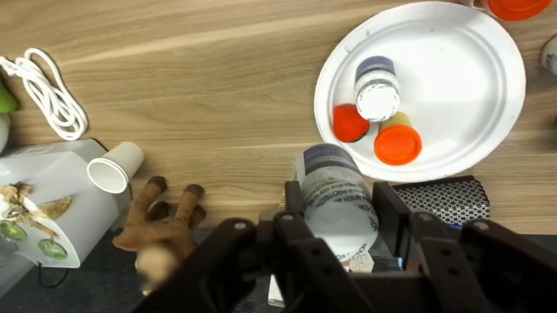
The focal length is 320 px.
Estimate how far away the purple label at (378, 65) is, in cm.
32.9
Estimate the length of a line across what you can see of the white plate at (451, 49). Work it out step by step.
Physical size ≈ 21.3 cm
Opposite edges: (351, 32), (493, 149)
Size in the image = √((493 − 351)² + (149 − 32)²) = 184 px
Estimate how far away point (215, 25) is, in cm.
37.7
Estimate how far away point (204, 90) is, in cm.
43.0
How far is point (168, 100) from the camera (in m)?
0.452
